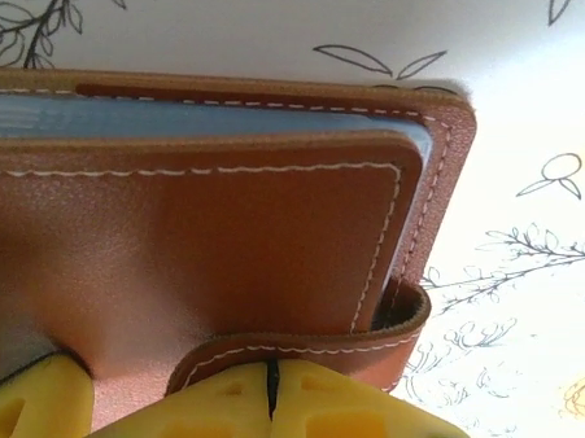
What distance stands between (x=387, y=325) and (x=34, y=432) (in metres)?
0.064

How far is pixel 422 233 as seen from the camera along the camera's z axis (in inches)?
3.60

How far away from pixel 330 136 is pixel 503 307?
0.074m

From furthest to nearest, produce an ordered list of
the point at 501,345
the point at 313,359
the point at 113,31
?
the point at 501,345 → the point at 313,359 → the point at 113,31

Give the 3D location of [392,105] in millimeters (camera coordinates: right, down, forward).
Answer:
(14, -16, 73)

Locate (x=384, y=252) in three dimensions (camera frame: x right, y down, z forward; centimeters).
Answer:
(1.3, 0.5, 7.6)

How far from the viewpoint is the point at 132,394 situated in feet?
0.320

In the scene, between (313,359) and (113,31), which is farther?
(313,359)

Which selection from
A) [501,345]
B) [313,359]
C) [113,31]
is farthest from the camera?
[501,345]

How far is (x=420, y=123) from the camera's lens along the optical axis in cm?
7.6

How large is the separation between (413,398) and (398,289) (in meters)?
0.057

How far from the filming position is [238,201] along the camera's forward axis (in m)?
0.064

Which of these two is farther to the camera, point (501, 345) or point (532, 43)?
point (501, 345)

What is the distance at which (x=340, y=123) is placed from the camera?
0.232 feet

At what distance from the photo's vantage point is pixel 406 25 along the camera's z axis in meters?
0.068

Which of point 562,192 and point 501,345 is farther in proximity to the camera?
point 501,345

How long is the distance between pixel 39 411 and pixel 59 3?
6.1 cm

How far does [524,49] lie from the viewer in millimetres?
72

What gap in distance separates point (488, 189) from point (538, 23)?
30 mm

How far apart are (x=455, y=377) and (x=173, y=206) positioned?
101mm

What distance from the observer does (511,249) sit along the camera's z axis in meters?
0.101

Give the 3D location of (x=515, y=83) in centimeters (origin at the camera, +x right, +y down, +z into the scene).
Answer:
(3.3, -2.0, 7.5)

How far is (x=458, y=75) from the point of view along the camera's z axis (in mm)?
74
